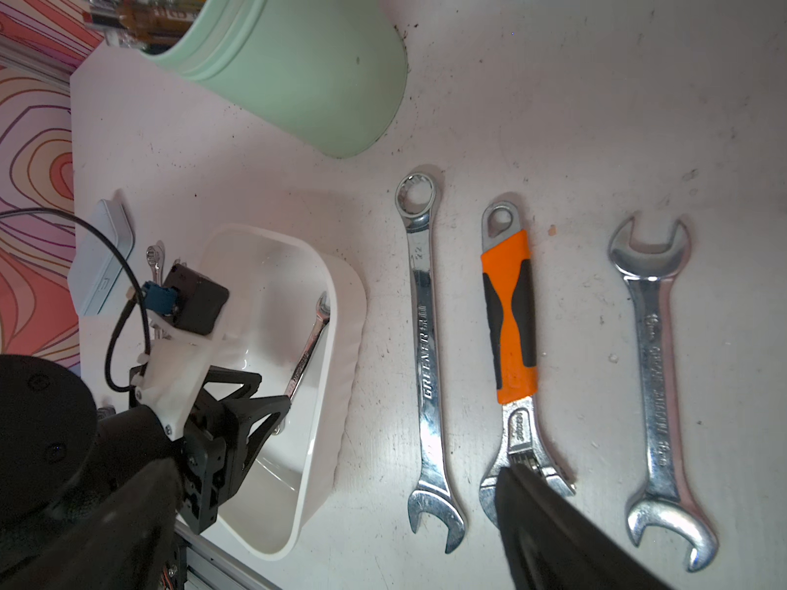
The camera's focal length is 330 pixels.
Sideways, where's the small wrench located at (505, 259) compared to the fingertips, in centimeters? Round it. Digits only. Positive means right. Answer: 10
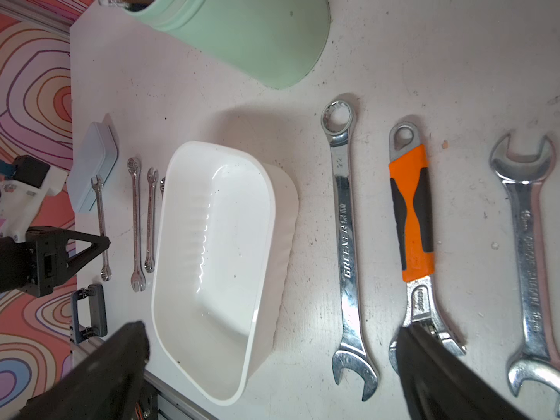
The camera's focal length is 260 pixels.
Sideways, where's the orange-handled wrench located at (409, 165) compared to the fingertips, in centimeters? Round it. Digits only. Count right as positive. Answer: 11
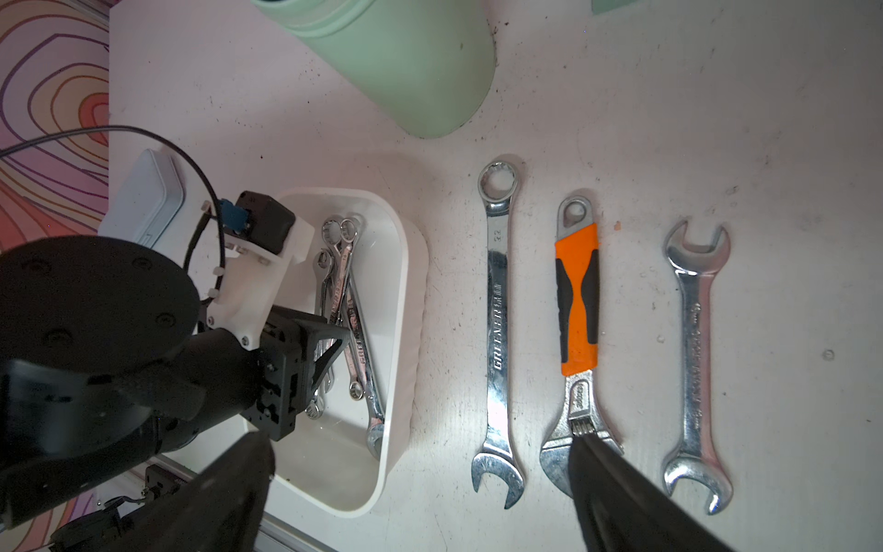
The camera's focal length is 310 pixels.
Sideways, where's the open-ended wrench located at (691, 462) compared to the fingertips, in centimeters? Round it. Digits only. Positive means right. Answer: 17
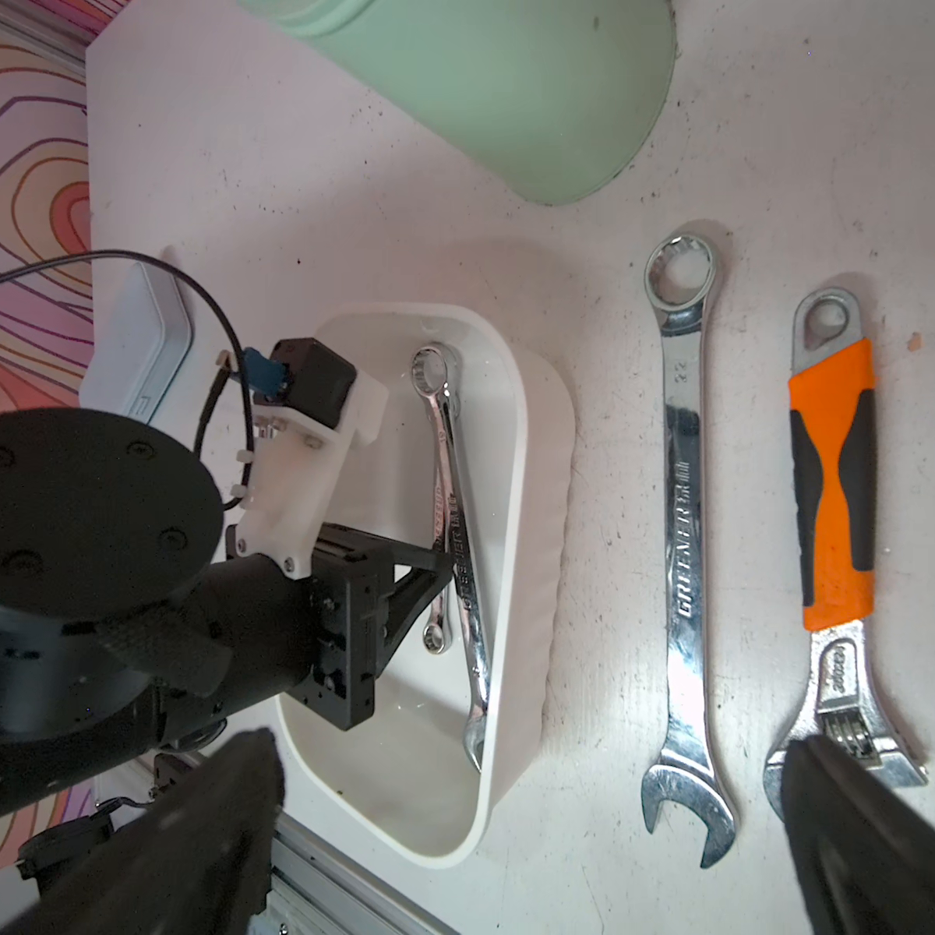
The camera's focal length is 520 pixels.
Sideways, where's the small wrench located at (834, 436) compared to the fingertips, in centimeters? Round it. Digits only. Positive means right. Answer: 11
